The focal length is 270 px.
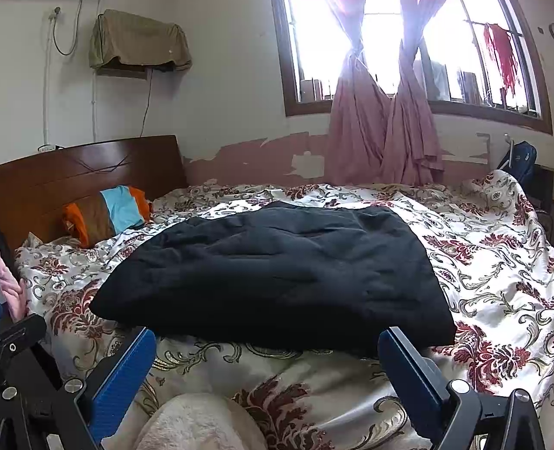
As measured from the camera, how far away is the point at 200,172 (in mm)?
1921

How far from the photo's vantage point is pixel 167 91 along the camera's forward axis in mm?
1767

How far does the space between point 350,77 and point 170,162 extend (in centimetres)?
133.1

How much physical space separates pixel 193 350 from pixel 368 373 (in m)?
0.229

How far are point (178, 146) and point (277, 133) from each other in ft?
2.688

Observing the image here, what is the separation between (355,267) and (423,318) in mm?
106

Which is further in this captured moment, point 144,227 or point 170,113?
point 170,113

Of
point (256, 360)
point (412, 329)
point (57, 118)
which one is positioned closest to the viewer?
point (412, 329)

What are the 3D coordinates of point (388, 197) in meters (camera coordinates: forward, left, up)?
(1.156, -0.519, 0.139)

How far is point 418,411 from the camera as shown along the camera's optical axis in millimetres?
61

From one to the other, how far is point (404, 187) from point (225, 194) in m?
0.975

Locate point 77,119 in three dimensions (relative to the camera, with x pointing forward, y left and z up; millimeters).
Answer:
(1141, 1144, 664)

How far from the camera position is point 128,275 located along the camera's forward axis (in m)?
0.388

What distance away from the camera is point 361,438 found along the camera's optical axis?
0.553 ft

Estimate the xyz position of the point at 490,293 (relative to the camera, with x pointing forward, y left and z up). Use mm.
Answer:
(361, -399, -112)

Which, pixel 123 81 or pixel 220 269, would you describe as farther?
pixel 123 81

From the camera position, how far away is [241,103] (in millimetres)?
1663

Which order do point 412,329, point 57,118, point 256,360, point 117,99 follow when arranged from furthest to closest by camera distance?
1. point 117,99
2. point 57,118
3. point 256,360
4. point 412,329

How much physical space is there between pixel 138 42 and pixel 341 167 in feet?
5.201

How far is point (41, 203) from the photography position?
0.902 metres

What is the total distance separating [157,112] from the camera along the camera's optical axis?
170.2 centimetres

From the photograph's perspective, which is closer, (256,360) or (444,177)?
(256,360)

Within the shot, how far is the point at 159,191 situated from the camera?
65.47 inches
